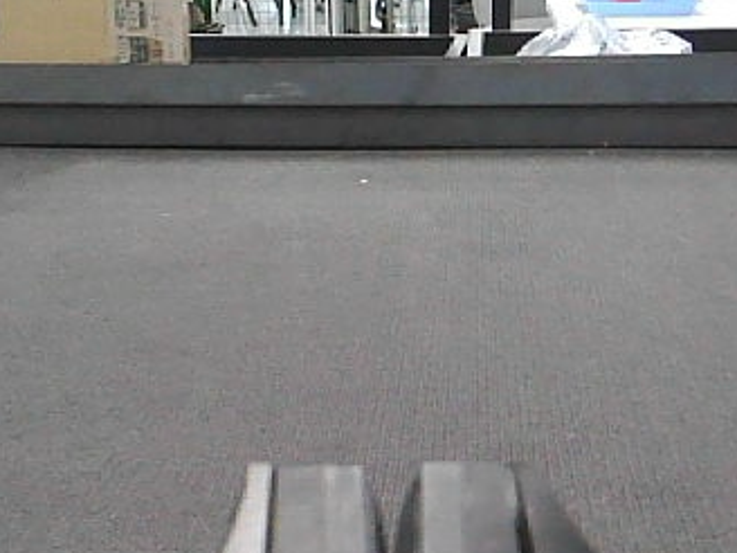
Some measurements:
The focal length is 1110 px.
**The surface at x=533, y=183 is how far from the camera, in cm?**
85.6 cm

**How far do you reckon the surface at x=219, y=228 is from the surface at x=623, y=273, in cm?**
28.1 cm

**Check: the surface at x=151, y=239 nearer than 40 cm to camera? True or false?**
False

